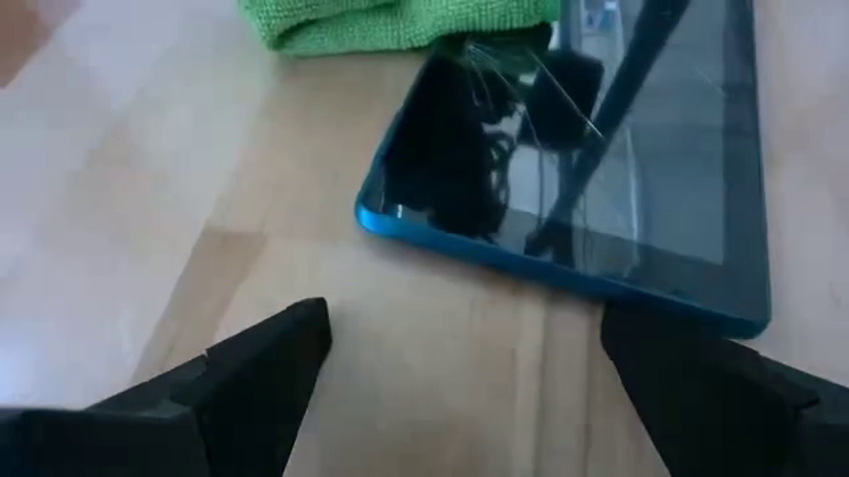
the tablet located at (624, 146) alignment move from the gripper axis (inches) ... 1.8 to the right, 1.6 up
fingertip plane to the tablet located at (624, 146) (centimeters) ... 2.8
